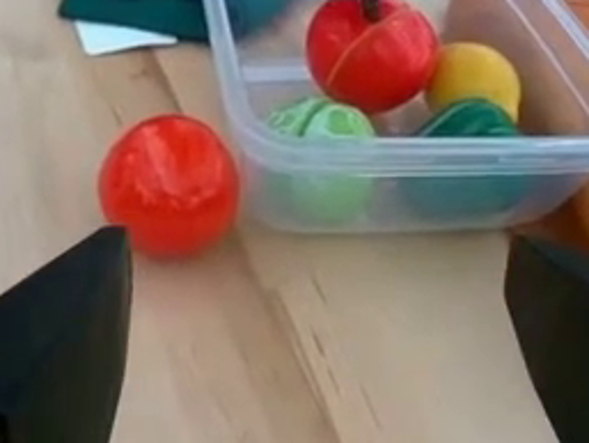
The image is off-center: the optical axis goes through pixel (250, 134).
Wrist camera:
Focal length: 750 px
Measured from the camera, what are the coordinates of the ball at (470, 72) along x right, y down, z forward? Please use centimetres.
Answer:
(10.5, -3.1, 34.8)
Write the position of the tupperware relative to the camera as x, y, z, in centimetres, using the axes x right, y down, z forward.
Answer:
(6.4, 1.8, 28.7)
